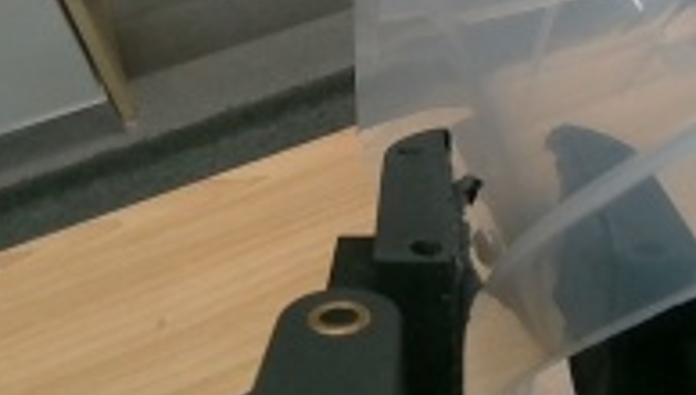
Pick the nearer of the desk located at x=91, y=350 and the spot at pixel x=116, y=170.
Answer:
the desk located at x=91, y=350
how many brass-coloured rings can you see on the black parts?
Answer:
One
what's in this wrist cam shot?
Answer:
Black gripper parts next to a translucent plastic item, over a light wood-grain surface with a grey area behind it.
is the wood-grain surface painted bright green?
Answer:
No, it's a light wood colour
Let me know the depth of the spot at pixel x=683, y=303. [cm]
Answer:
approx. 7.7cm
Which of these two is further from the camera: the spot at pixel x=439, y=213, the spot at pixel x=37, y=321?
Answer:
the spot at pixel x=37, y=321
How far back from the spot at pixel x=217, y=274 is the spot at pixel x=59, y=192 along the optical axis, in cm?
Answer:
approx. 100.2cm
